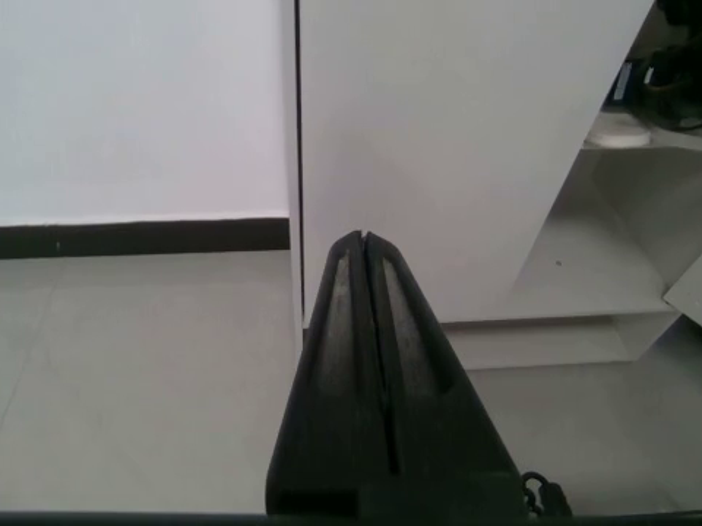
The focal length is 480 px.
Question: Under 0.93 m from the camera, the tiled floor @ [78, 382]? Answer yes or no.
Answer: Yes

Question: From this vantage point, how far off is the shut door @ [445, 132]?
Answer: I'd say 0.321 m.

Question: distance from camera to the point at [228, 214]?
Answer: About 0.624 m from the camera.

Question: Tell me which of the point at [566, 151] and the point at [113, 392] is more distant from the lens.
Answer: That's the point at [113, 392].

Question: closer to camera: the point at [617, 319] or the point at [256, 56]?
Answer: The point at [256, 56] is in front.

